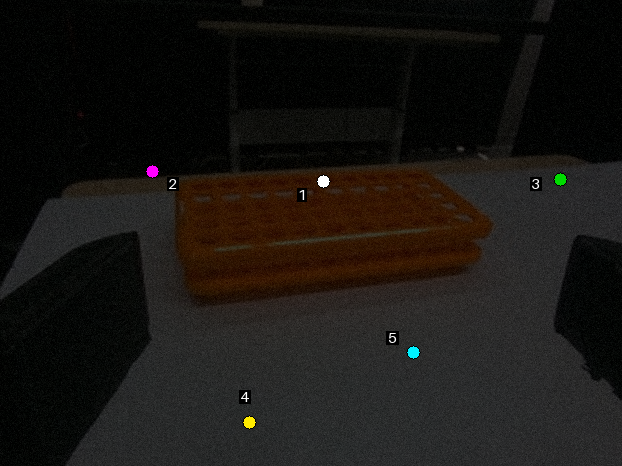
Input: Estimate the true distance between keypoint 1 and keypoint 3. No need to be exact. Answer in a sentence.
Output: Taking depth into account, keypoint 1 and keypoint 3 are 38 cm apart.
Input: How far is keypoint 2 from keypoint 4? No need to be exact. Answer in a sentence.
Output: Keypoint 4 lies at a distance from keypoint 2 of about 181 cm.
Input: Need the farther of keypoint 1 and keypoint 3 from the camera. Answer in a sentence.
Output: Of keypoint 1 and keypoint 3, the one sitting further away is keypoint 3.
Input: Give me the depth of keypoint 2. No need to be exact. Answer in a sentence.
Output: Seen from the camera, keypoint 2 lies at a depth of 186 cm.
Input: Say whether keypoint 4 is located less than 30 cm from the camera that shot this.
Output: Yes.
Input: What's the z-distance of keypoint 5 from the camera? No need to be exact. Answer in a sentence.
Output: The camera is separated from keypoint 5 by 27 cm.
